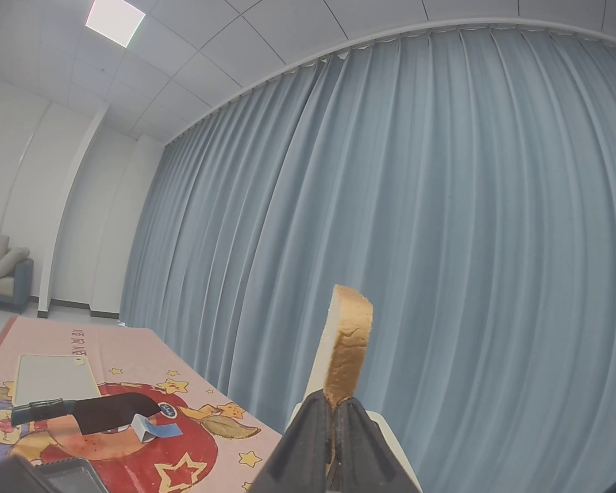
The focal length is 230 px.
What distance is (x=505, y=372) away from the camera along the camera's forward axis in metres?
0.50

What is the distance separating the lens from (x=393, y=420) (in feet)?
2.14

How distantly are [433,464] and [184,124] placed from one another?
4.10 m

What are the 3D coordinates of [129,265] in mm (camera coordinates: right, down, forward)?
(-2641, 201, 2965)

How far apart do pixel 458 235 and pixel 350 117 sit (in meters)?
0.89

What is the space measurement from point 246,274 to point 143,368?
78.3 cm

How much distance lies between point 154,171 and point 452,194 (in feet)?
13.56

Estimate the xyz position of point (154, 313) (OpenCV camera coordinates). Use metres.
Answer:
(-1.566, 0.629, 2.038)

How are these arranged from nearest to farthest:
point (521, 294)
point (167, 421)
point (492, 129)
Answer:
point (167, 421) → point (521, 294) → point (492, 129)

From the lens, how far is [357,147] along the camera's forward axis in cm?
110.5

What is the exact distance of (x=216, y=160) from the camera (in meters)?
2.00

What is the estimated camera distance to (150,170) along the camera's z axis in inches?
130.65

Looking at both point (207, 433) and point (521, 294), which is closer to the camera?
point (207, 433)

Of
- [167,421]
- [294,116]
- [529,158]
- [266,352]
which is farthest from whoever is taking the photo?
[294,116]

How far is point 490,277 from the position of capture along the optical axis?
0.63 m

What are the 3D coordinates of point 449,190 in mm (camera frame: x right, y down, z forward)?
(545, -233, 796)

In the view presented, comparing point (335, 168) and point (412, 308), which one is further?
point (335, 168)

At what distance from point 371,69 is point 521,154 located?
1.05m

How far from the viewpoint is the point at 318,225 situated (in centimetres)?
113.4

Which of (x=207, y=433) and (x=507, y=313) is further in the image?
(x=507, y=313)

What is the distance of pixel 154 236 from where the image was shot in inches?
98.46

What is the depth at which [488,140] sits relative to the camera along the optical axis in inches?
29.22

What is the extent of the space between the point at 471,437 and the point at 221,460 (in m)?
0.79
